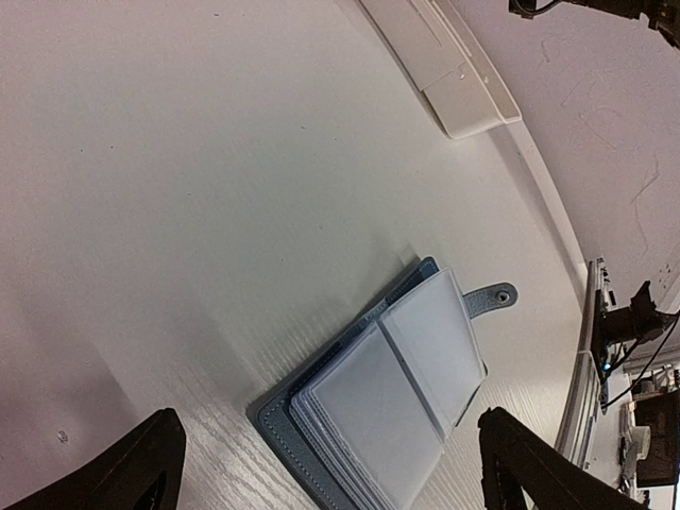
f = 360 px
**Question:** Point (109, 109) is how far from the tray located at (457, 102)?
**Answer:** 29.2 centimetres

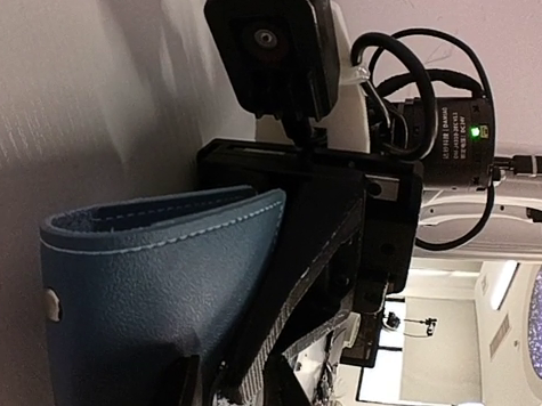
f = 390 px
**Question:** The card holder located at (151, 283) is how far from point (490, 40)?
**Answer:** 68.8 centimetres

